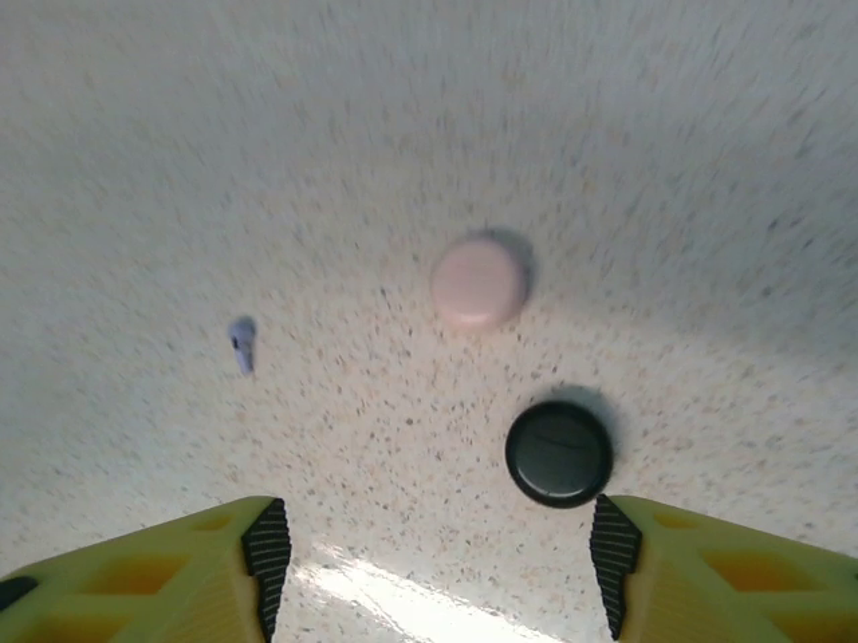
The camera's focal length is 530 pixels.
- If a robot sorting these two by position mixed up its rule and ordered them left-to-right instead of right-to-left, which comes first, the loose lilac earbud near (243,343) or the pale pink disc near (477,281)?
[A] the pale pink disc
[B] the loose lilac earbud
- B
- If the loose lilac earbud near (243,343) rolls and bumps the black disc near (559,454), does the black disc near (559,454) get pushed right or left as the camera sees it?
[A] left
[B] right
- B
- If the image were cropped to keep only x < width / 2, would the black disc near (559,454) be cut out?
[A] no
[B] yes
- B
